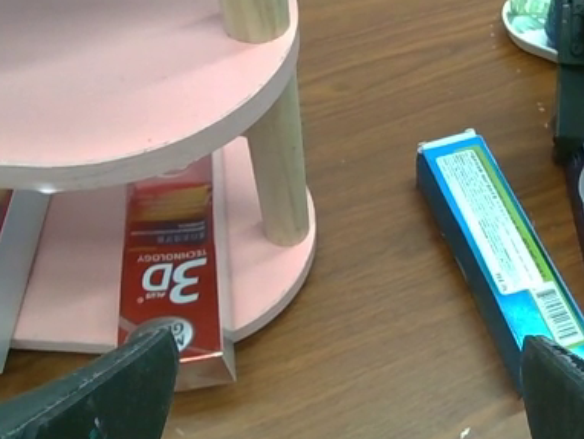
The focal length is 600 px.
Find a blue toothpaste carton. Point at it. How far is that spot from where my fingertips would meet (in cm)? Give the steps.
Where the fingertips would meet: pixel (346, 348), depth ~ 14.8 cm
Blue toothpaste carton: pixel (520, 294), depth ~ 37.5 cm
Ahead = object depth - fingertip depth = 37.5 - 14.8 = 22.7 cm
Right of the fingertips ~ 9.7 cm
Down from the fingertips ~ 0.4 cm
Distance = sqrt(ahead**2 + right**2 + down**2) = sqrt(22.7**2 + 9.7**2 + 0.4**2) = 24.7 cm
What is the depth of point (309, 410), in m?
0.369
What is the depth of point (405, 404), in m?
0.374
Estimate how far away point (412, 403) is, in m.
0.375
